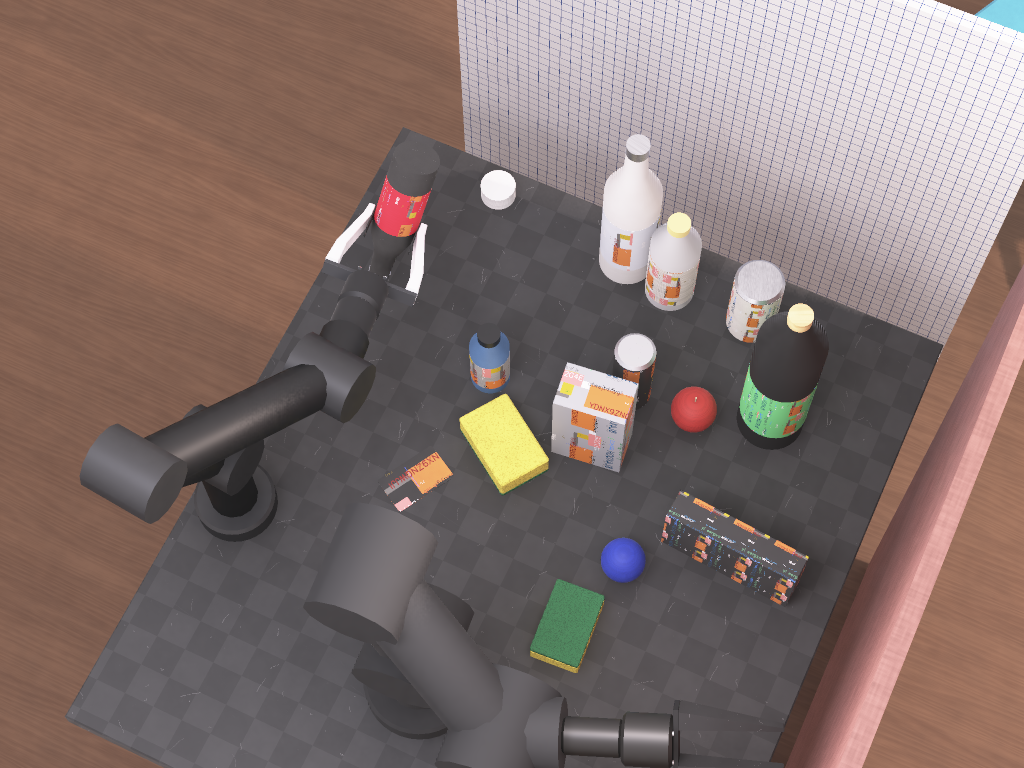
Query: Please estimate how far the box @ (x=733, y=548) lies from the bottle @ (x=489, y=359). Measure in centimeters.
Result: 40 cm
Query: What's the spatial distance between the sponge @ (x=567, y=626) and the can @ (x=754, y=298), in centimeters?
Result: 49 cm
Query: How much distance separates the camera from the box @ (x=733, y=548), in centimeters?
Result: 231 cm
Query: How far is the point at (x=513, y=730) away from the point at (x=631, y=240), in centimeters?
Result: 73 cm
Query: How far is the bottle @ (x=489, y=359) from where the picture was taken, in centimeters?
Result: 242 cm
